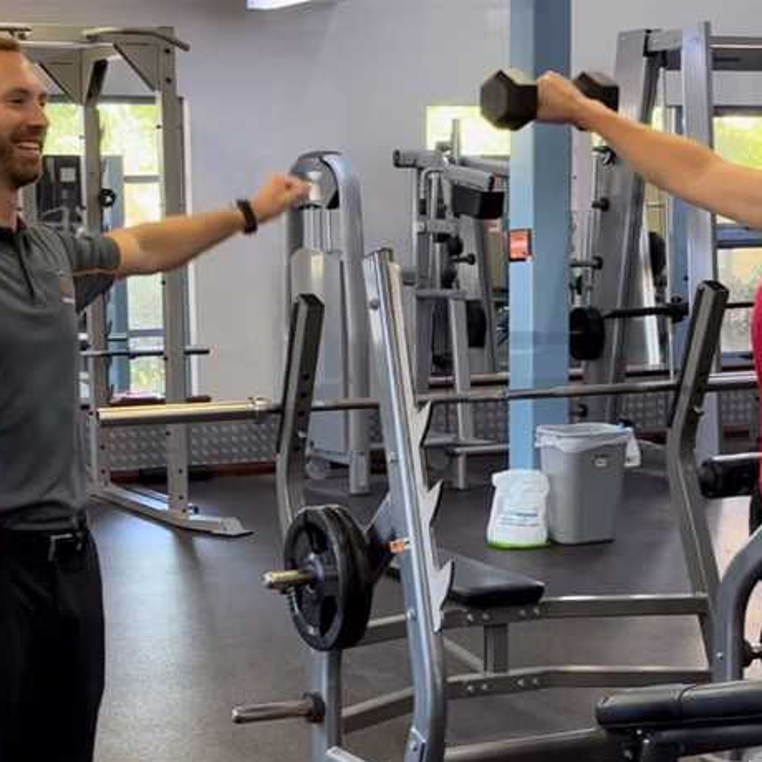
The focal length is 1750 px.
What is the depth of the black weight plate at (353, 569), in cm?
315.8
